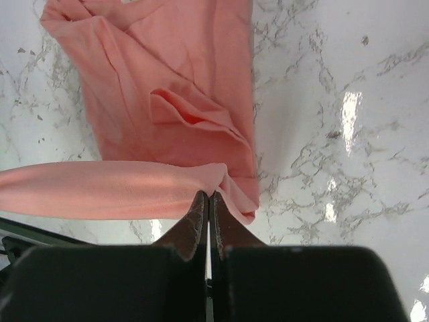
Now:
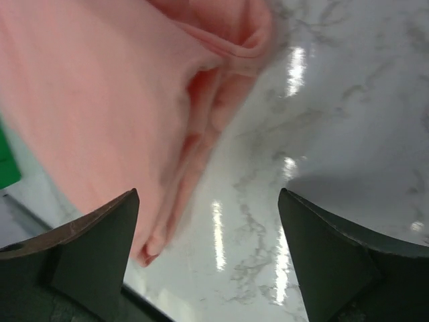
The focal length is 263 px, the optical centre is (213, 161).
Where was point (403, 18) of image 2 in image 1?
[307, 36]
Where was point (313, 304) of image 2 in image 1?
on the gripper
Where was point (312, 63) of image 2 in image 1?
[271, 55]
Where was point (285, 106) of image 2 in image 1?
[258, 78]
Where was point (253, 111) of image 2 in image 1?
[240, 82]
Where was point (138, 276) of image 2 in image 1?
[135, 235]
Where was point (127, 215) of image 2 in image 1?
on the gripper
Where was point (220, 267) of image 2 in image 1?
hidden
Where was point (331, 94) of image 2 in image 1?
[281, 70]
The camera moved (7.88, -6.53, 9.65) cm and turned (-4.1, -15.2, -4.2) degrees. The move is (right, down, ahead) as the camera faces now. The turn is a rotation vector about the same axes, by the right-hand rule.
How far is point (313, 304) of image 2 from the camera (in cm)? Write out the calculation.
In image 1: it moves with the camera, so can't triangulate
Estimated depth ≈ 10.7 cm
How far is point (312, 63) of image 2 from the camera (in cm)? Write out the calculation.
In image 1: (271, 55)
Lens distortion: small
With the camera's turn undone = (271, 55) rotated by (4.1, 15.2, 4.2) degrees = (364, 27)
Shift in x = 364 − 312 = 52 px
Pixels from centre = 364 − 213 = 151 px
Depth = (focal length × move right − pixels from centre × move ahead) / shift = (263 × 7.88 − 151 × 9.65) / 52 = (2072.44 − 1457.15) / 52 = 615.29 / 52 = 11.8 cm
